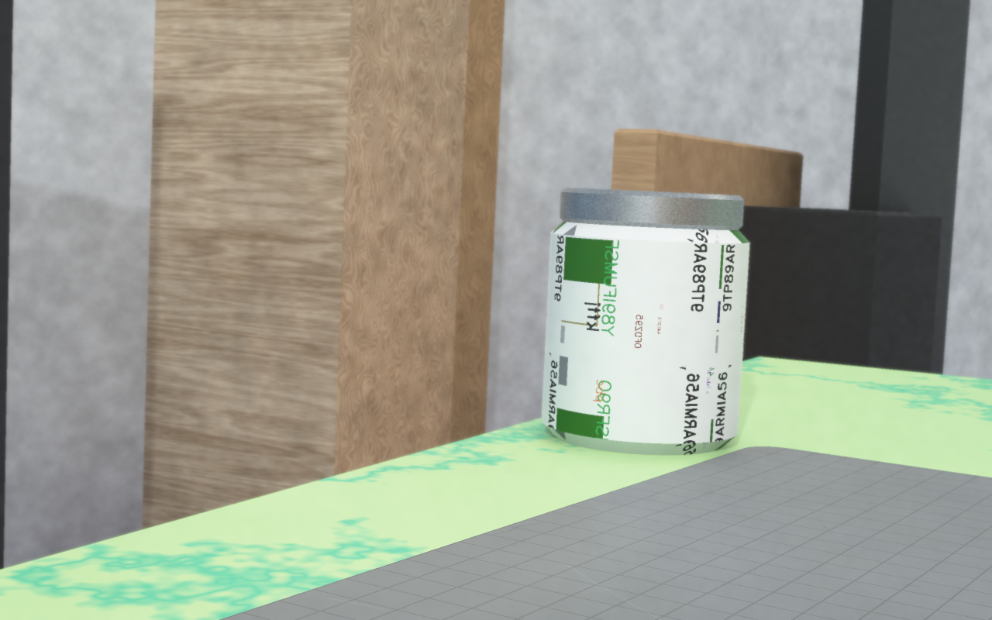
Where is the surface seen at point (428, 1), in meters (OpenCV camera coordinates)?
(-0.089, -0.404, 1.866)

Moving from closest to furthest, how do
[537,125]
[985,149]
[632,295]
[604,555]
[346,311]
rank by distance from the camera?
[604,555]
[632,295]
[346,311]
[537,125]
[985,149]

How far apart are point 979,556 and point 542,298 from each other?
2.696 metres

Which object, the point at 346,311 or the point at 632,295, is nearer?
the point at 632,295

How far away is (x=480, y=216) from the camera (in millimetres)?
3010

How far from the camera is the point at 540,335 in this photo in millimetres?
3143

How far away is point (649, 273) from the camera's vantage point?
58.3 cm

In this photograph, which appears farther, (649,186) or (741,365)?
(649,186)

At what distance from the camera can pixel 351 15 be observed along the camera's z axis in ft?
5.613

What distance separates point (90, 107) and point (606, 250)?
227.3 cm

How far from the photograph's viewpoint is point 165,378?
6.142ft

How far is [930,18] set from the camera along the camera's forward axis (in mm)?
1908

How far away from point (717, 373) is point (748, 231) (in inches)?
41.56

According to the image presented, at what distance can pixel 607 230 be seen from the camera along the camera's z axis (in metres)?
0.590

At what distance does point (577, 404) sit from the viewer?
59.9 centimetres

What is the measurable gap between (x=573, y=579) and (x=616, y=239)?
0.714 feet

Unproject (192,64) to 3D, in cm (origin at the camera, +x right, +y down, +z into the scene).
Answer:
(-38.8, -31.4, 182.3)

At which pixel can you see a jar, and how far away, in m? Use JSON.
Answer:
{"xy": [645, 321], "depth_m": 0.585}
